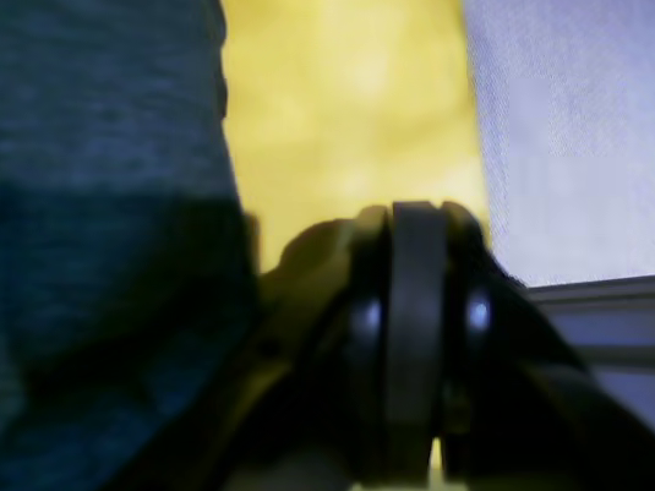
Report the depth value at the spot at pixel (334, 5). -> About 15.0 centimeters
From where the camera sits, does the spot at pixel (456, 59) lie nearer than the spot at pixel (26, 409)? -> No
Could you tell me how far apart the spot at pixel (371, 376) and the spot at pixel (334, 5) really are? -> About 8.9 centimeters
